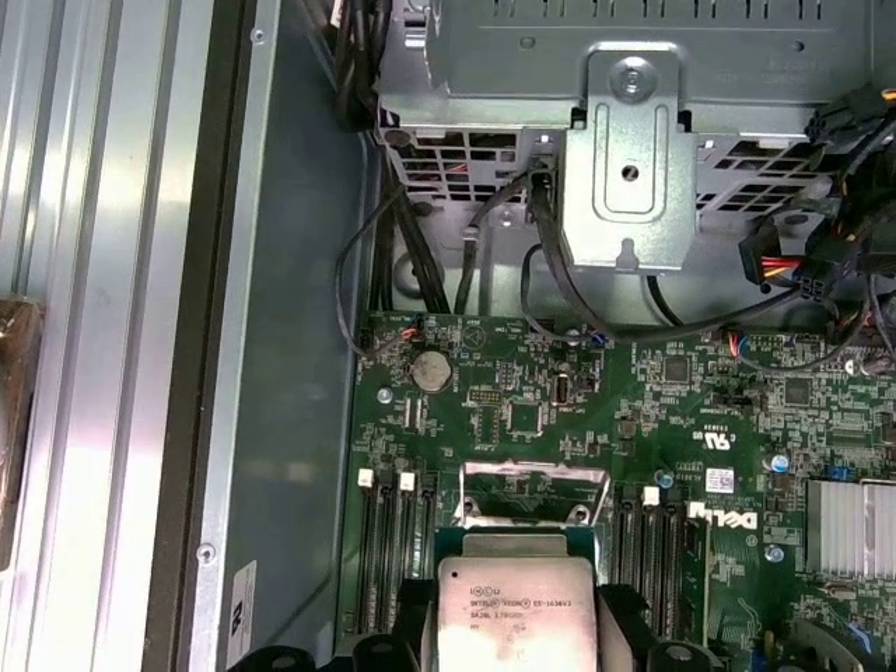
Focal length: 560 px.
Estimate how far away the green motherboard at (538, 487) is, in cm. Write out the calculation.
True size ≈ 22.8 cm
Endpoints: (349, 473), (809, 508)
Size in the image = √((809 - 349)² + (508 - 473)²) = 461 px
Distance = focal length × true size / size in the image = 560 × 22.8 / 461 = 27.7 cm
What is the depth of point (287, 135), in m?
0.170
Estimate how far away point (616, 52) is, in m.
0.206
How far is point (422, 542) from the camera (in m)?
0.277
